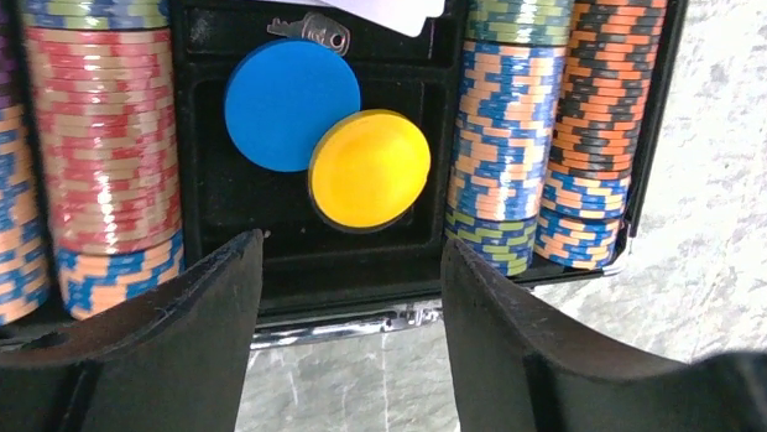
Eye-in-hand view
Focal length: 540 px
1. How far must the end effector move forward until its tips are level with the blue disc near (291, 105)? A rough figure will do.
Around 6cm
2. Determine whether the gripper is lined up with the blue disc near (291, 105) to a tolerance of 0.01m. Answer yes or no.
No
